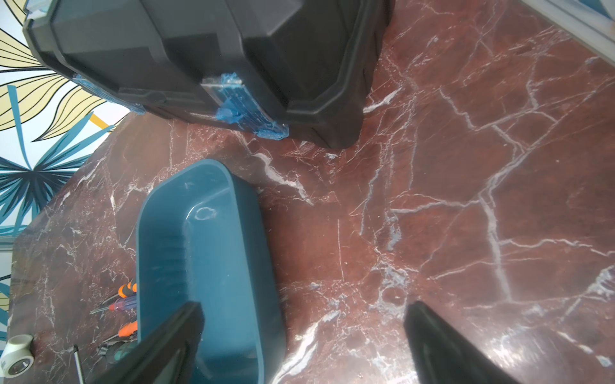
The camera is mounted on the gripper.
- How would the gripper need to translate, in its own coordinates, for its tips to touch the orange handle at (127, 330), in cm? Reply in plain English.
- Your fingertips get to the orange handle at (127, 330) if you move the hand 26.9 centimeters to the left, 23.7 centimeters down and 13.9 centimeters forward.
